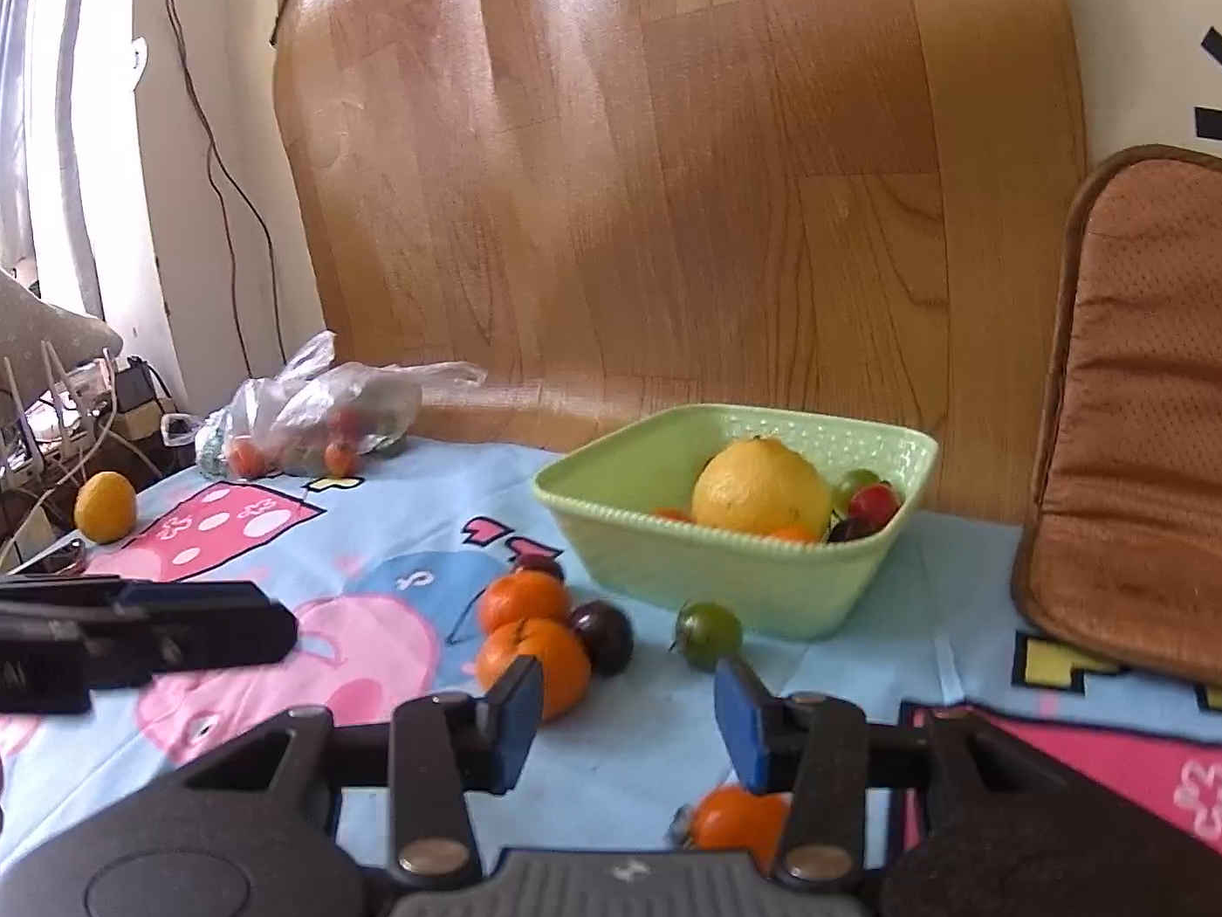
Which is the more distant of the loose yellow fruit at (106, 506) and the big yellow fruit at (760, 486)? The loose yellow fruit.
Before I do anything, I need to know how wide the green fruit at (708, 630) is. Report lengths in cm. 2.6 cm.
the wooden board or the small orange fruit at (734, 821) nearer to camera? The small orange fruit.
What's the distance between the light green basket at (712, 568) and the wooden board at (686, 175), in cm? 27.2 cm.
